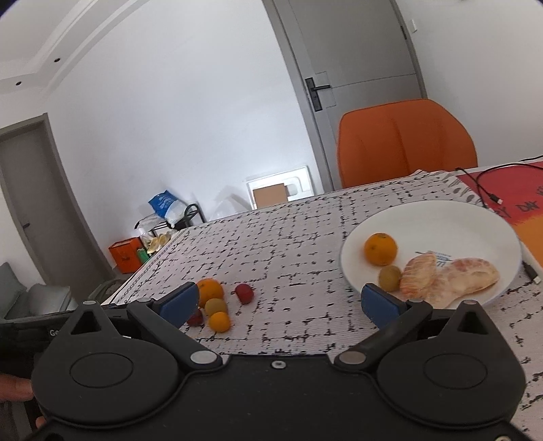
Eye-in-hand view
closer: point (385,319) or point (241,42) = point (385,319)
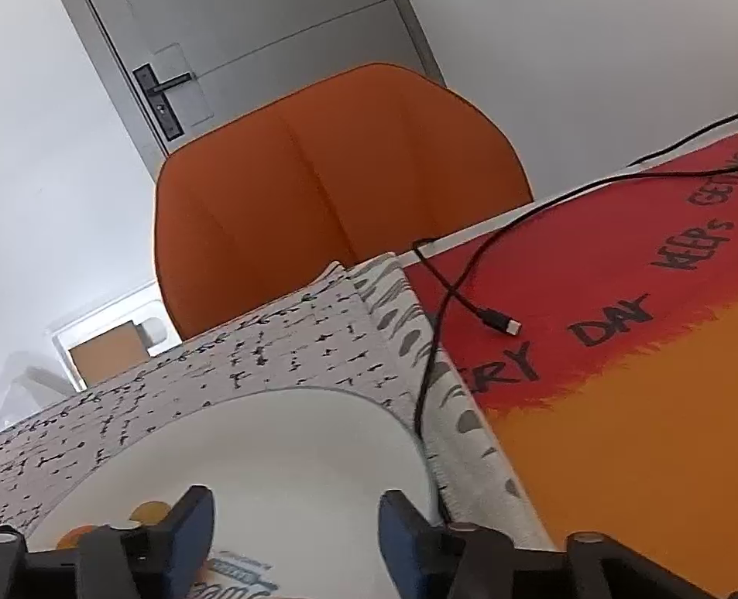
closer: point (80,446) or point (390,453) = point (390,453)
